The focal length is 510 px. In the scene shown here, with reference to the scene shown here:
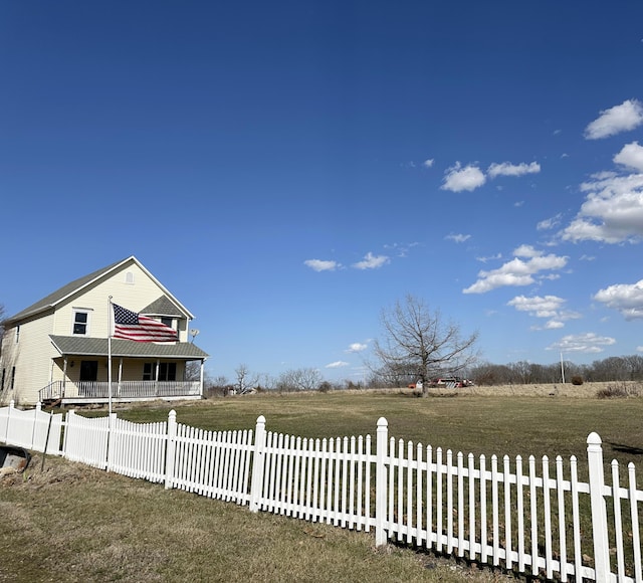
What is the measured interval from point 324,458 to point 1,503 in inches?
212

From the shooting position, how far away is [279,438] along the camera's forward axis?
731 centimetres

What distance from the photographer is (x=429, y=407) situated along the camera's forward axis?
2800cm

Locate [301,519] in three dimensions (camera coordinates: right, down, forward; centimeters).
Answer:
(-26, 303, 677)

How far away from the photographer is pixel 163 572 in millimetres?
5047

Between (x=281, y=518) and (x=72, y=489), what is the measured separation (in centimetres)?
424

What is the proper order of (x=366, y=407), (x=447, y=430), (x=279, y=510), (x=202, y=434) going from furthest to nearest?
(x=366, y=407) > (x=447, y=430) > (x=202, y=434) > (x=279, y=510)

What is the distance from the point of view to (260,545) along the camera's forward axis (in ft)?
19.1

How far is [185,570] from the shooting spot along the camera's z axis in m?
5.09

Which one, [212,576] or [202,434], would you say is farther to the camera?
[202,434]

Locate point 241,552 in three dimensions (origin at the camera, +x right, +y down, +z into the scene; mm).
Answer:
(-880, 2872, 5605)

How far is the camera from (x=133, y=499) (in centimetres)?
798

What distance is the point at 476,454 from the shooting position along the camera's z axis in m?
11.2

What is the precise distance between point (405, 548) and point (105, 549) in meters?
3.35

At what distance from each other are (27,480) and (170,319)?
88.3 feet

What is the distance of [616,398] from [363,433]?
2861 cm

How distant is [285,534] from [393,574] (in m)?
1.70

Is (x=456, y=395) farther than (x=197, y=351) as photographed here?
Yes

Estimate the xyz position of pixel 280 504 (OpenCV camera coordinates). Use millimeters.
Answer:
(-554, 2894, 6930)

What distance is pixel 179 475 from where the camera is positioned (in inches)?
338

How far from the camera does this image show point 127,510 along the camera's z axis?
24.0 ft

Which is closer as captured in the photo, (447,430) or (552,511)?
(552,511)

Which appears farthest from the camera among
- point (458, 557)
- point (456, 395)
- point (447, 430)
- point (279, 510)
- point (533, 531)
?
point (456, 395)
